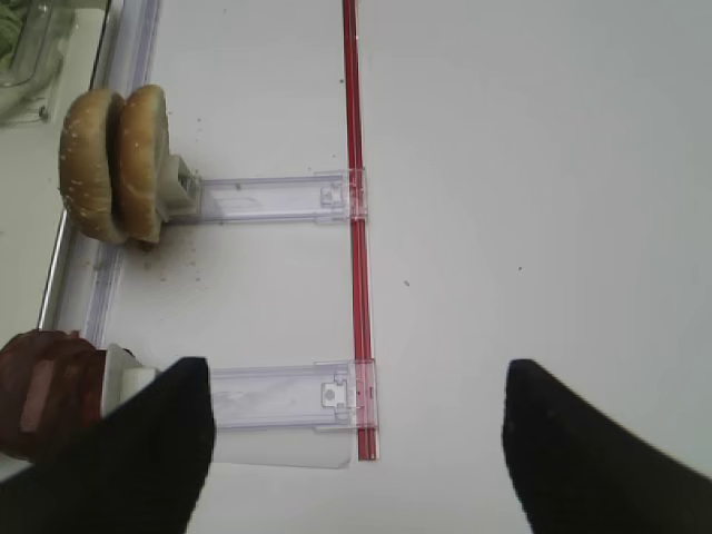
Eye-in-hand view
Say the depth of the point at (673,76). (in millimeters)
415 mm, roughly.

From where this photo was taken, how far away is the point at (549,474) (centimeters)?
Maybe 9.5 cm.

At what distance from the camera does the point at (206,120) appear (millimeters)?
It's about 405 mm away.

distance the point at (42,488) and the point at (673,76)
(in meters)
Estimated: 0.473 m.

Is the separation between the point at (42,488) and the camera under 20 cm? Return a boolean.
true

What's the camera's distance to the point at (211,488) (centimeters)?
Looks like 29.5 cm.

